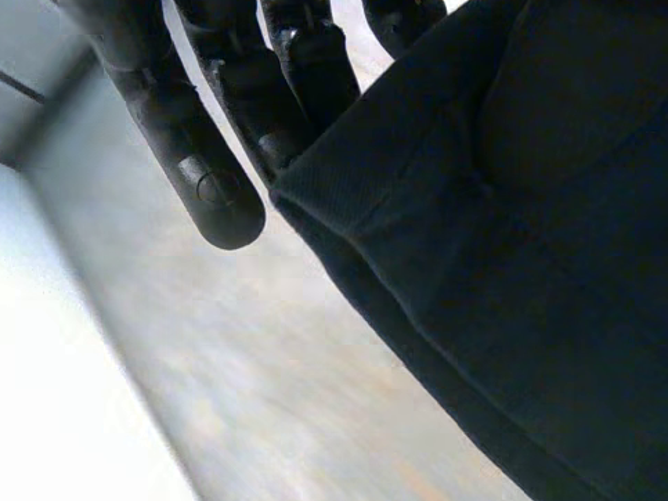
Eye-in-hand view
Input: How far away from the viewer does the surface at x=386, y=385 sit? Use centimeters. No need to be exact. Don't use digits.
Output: sixty-two centimetres
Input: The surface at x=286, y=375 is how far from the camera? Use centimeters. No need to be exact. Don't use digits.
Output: seventy centimetres
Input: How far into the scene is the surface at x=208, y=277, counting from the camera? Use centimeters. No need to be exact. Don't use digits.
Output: eighty-six centimetres
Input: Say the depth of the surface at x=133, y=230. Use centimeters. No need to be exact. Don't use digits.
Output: one hundred three centimetres
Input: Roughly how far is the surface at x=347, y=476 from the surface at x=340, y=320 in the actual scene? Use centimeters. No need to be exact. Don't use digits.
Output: eighteen centimetres
